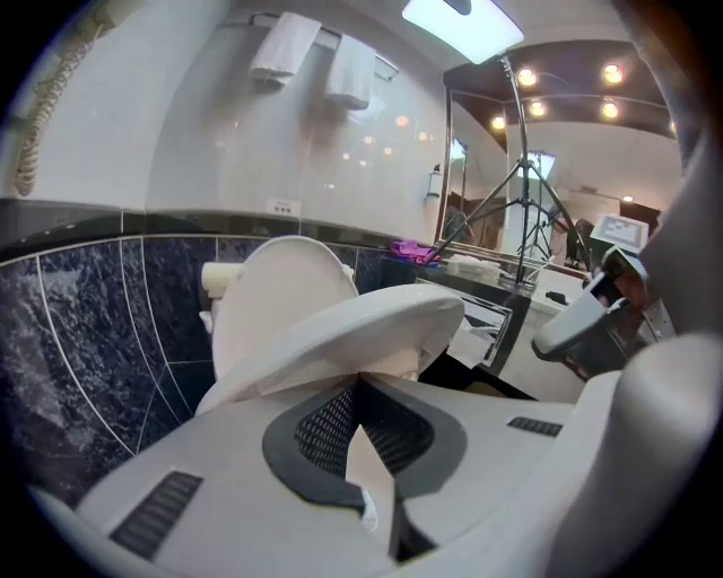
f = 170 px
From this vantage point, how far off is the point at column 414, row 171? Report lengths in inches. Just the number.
26.1
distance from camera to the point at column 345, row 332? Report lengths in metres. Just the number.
0.076
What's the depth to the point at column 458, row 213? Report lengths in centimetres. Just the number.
86.4
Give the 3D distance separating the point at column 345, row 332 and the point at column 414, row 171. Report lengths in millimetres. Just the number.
840
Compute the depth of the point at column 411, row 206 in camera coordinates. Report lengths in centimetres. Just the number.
71.0
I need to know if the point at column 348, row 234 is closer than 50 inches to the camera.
yes
